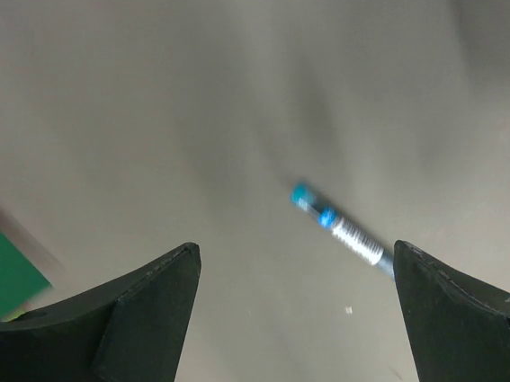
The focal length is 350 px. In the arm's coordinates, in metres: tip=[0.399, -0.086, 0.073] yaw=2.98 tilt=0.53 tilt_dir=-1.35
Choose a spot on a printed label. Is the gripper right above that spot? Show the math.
Printed label: pixel (344, 230)
Spot straight below the gripper: (315, 205)
Offset right in the image ≈ 0.016 m
Offset up in the image ≈ -0.014 m
Image right, in the arm's axes = (cos(yaw), sin(yaw)) = (cos(2.98), sin(2.98)) = (-0.987, 0.161)
Image up, in the arm's axes = (-sin(yaw), cos(yaw)) = (-0.161, -0.987)
Move = offset right × image right + offset up × image up = 0.016 × (-0.987, 0.161) + (-0.014) × (-0.161, -0.987) = (-0.014, 0.016) m
New position = tip + move = (0.399, -0.086) + (-0.014, 0.016) = (0.385, -0.070) m
Distance to move = √((-0.014)² + 0.016²) = 0.021 m
Lined up (within 0.02 m)? 0.021 ≥ 0.02, so no
